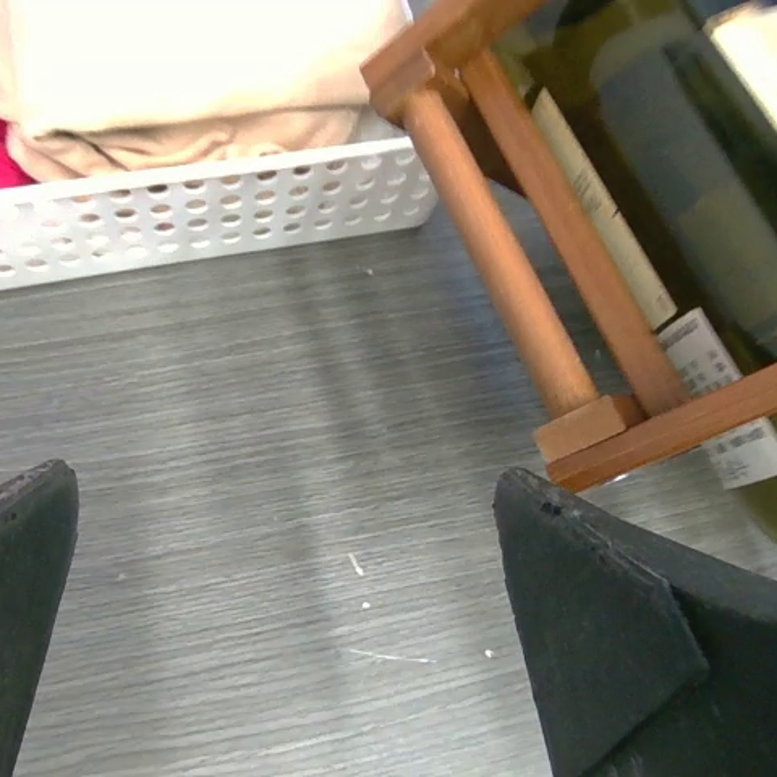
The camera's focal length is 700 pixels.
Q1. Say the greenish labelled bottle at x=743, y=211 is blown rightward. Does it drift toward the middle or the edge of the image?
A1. The edge.

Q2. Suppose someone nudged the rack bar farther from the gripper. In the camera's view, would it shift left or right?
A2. Right.

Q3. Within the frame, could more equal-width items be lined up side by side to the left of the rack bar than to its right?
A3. Yes.

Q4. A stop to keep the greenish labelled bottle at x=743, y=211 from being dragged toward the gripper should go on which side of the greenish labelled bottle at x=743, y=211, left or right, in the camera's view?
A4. Left.

